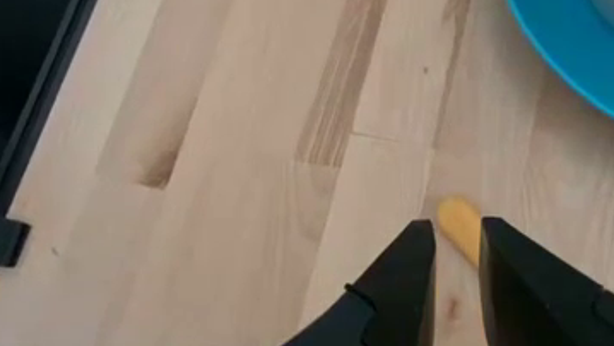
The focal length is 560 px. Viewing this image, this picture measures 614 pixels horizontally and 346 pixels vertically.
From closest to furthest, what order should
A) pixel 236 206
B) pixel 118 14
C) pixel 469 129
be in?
1. pixel 469 129
2. pixel 236 206
3. pixel 118 14

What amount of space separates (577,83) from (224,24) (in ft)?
0.66

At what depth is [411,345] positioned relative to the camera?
0.06 metres

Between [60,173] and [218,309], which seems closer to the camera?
[218,309]

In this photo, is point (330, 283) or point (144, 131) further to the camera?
point (144, 131)

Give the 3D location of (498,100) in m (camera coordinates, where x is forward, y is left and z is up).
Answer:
(0.274, -0.099, 0.038)

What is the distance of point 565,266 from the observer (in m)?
0.08

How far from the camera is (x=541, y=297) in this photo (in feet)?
0.22

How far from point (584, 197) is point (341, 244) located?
12.1cm

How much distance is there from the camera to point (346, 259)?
0.907ft

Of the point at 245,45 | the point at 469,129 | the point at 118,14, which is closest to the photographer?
the point at 469,129

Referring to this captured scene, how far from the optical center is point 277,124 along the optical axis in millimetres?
305

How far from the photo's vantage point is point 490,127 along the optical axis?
27.2 cm

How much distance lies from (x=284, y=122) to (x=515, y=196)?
128mm

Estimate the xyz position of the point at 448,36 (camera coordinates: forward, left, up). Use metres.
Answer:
(0.291, -0.077, 0.074)

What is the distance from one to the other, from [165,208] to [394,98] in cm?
13.5

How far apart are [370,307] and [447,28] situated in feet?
0.83

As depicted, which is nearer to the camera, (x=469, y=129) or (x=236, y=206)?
(x=469, y=129)

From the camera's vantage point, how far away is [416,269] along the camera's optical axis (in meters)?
0.08

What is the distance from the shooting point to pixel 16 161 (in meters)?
0.35

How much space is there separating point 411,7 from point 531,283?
0.26 metres

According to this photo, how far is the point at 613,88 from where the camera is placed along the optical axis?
0.788 feet

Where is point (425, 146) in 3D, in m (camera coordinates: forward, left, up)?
(0.279, -0.061, 0.014)
